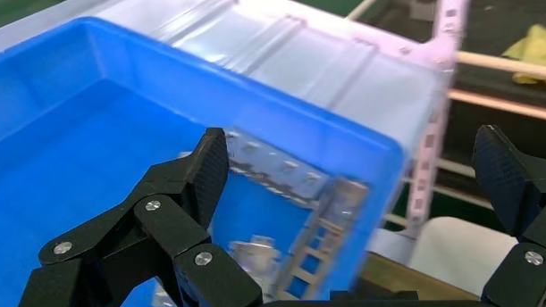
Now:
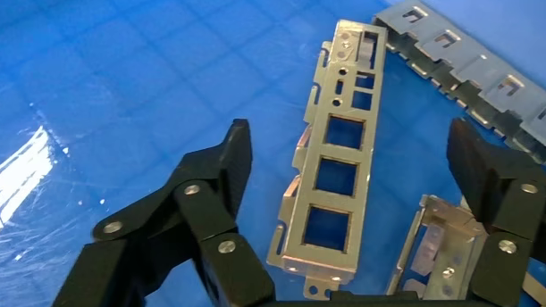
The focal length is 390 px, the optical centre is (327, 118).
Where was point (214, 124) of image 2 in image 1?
hidden
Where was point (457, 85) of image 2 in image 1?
[257, 174]
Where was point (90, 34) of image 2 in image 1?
[12, 198]
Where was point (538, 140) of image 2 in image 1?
[301, 196]
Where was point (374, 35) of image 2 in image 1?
hidden
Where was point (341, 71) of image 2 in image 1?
hidden
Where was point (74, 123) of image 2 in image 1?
[12, 260]
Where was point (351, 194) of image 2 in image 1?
hidden
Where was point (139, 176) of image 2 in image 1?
hidden
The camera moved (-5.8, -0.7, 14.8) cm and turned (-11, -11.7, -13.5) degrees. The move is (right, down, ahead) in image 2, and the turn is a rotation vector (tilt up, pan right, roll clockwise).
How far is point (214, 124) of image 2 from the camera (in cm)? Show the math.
Same point in image 1: hidden, so can't triangulate
Depth: about 18.7 cm
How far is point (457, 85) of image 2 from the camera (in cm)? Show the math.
Same point in image 1: (257, 174)
Lens distortion: small
With the camera's turn undone = (257, 174) rotated by (11, 11.7, 13.5) degrees = (335, 91)
Shift in x = 335 - 457 = -122 px
Pixels from centre = 335 - 327 = 8 px
Depth = (focal length * move right - pixels from centre * move ahead) / shift = (390 * (-5.8) - 8 * 14.8) / (-122) = (-2262 - 118.4) / (-122) = -2380.4 / (-122) = 19.5 cm
